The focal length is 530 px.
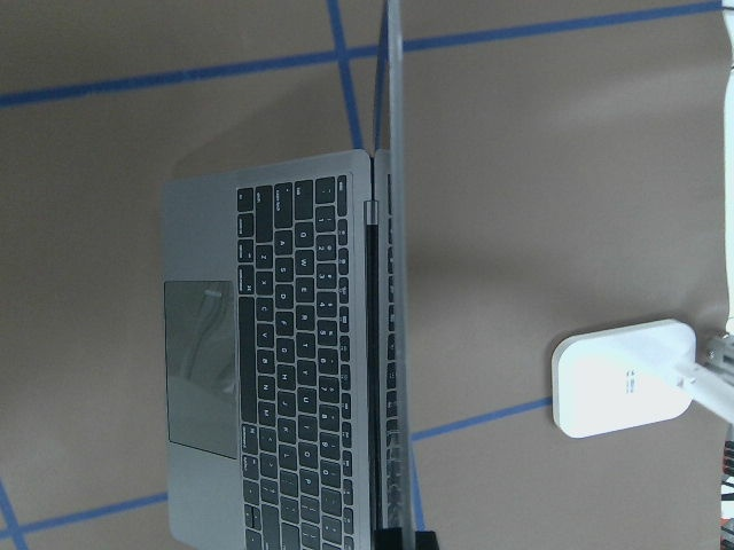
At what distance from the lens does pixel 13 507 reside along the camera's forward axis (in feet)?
1.673

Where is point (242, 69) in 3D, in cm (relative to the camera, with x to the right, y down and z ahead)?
(-10.9, -18.2, 46.6)

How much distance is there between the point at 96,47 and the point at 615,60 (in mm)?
481

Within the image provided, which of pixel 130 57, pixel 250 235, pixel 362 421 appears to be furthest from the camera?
pixel 130 57

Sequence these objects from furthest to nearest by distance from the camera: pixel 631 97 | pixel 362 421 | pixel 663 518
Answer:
pixel 663 518 > pixel 631 97 > pixel 362 421

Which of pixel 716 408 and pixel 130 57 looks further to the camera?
pixel 716 408

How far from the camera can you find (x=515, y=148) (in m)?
0.530

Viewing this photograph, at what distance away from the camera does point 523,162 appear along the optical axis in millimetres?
535

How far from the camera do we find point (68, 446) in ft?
1.665

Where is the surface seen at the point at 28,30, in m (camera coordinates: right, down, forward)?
(-0.274, -0.200, 0.427)

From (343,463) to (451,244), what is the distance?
295 mm

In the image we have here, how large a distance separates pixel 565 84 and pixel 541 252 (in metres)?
0.169

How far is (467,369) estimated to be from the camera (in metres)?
0.572

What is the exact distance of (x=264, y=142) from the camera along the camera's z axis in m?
0.482

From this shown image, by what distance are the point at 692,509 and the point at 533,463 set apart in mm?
248

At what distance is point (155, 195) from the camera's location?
47.4 cm

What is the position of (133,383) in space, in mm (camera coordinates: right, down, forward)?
(-222, 101, 506)

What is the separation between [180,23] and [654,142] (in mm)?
478

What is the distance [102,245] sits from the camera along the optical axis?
474mm

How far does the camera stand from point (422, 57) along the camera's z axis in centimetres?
49.3

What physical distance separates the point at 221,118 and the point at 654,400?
1.839 ft

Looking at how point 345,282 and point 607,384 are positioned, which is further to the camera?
point 607,384
